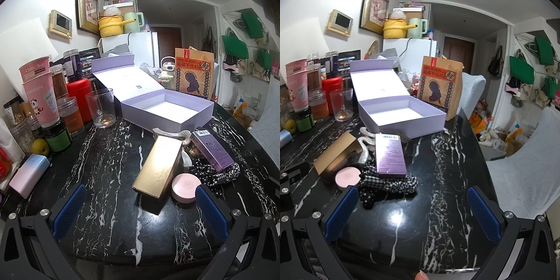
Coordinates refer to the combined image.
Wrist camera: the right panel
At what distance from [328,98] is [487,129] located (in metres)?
2.174

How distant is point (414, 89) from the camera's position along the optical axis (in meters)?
0.798

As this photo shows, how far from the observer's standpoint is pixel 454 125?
1.583 ft

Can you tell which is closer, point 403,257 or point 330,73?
point 403,257

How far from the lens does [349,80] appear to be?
1.693 ft

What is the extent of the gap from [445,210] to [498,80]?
93.44 inches

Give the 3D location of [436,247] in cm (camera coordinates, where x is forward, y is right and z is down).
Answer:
(14.0, 2.6, 14.9)

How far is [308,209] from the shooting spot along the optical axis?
0.144 m

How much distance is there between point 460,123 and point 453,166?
26.5 cm

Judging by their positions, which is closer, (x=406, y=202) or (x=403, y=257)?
(x=403, y=257)

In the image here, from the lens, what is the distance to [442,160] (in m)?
0.306

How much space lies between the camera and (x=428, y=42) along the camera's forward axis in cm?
98.0

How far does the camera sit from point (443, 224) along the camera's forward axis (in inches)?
6.82

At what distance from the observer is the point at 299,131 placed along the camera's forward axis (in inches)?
12.79

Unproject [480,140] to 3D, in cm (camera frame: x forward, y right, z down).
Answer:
(185.9, 91.7, -0.4)

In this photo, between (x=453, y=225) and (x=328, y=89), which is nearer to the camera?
(x=453, y=225)

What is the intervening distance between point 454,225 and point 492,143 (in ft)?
6.372

